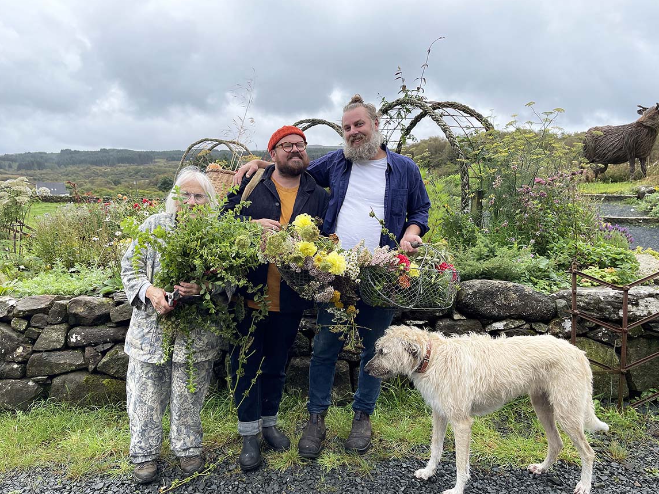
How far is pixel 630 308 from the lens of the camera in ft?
14.0

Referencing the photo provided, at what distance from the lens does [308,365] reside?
4.34m

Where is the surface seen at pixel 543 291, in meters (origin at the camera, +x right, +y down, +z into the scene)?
(2.21, 0.46, 4.44)

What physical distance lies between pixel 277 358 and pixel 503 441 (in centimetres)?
206

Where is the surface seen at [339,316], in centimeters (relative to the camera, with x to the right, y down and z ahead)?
(7, 49, 296)

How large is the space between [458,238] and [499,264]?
48.7 inches

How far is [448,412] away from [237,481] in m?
1.67

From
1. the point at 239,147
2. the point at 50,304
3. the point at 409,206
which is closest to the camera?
the point at 409,206

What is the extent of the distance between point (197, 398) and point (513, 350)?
2338 mm

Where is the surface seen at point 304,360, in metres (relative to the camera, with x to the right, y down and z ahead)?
(-0.26, 1.16, 4.37)

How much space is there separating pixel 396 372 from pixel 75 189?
9.32 m

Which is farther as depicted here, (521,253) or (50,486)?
(521,253)

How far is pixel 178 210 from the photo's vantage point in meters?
2.96

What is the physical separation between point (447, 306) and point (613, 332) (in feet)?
7.68

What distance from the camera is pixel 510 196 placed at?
610 cm

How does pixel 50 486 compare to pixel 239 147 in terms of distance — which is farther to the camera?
pixel 239 147

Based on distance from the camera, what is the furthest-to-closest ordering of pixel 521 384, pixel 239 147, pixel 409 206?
pixel 239 147
pixel 409 206
pixel 521 384

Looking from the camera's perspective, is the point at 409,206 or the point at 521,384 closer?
the point at 521,384

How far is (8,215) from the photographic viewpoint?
6893 mm

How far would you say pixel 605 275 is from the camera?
4776mm

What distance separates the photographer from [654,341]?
4.30 m

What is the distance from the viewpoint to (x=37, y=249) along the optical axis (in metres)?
6.26

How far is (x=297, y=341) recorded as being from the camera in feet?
14.3
